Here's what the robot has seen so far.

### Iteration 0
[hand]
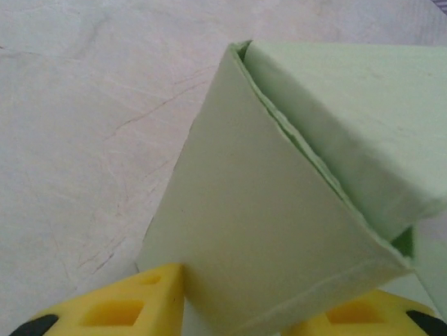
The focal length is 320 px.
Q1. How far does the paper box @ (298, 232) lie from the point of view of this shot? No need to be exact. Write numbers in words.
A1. forty-nine millimetres

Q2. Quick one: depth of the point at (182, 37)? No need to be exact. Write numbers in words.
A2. two hundred one millimetres


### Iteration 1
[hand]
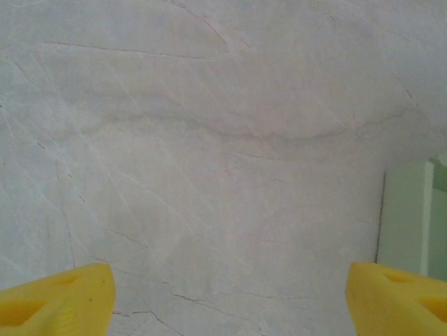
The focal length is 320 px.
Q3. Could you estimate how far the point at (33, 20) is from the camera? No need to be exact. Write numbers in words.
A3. one hundred ninety-six millimetres

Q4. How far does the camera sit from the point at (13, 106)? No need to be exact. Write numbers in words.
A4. one hundred eighty-five millimetres

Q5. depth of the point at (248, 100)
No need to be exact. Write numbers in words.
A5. two hundred twenty-five millimetres

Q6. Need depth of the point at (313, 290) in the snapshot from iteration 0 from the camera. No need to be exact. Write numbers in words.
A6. fifty-one millimetres

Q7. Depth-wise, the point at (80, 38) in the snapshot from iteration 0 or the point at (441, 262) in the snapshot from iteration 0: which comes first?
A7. the point at (80, 38) in the snapshot from iteration 0


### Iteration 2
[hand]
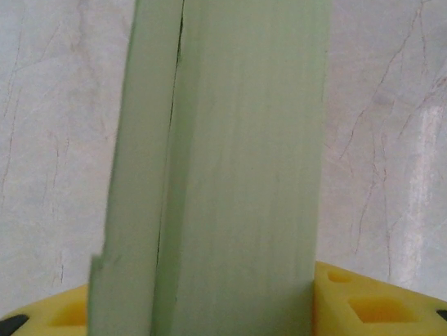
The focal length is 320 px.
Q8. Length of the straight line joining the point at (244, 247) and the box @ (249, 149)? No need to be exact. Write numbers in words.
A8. twenty-two millimetres

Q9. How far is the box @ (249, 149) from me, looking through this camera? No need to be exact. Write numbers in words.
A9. seventy-two millimetres

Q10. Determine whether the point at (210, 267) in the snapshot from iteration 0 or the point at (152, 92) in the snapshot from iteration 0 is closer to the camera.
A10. the point at (210, 267) in the snapshot from iteration 0

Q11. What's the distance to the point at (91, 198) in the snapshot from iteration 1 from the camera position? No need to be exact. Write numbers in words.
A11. one hundred eighty-eight millimetres

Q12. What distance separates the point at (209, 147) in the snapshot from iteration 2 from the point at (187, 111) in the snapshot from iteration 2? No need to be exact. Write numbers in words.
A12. nine millimetres

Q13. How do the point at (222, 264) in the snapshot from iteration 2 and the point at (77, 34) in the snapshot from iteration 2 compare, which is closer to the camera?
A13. the point at (222, 264) in the snapshot from iteration 2

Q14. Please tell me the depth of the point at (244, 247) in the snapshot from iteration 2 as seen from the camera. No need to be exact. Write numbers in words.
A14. seventy-two millimetres

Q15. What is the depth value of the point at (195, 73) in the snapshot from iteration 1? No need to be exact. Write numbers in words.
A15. two hundred eighteen millimetres

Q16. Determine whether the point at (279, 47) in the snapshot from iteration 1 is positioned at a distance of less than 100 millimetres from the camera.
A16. no

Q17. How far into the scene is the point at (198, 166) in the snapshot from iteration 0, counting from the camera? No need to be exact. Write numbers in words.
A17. seventy millimetres

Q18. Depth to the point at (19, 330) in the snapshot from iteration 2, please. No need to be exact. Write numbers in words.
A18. sixty millimetres

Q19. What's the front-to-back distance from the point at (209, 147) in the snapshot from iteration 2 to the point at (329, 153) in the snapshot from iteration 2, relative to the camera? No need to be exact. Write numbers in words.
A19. one hundred seven millimetres

